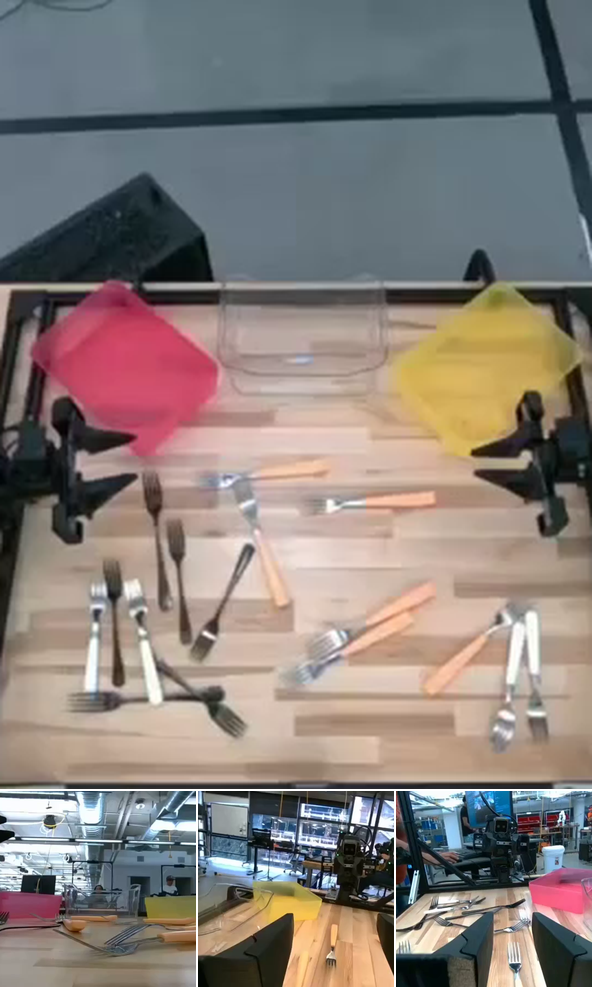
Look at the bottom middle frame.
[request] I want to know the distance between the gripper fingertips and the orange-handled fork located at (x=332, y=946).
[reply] 35.4 cm
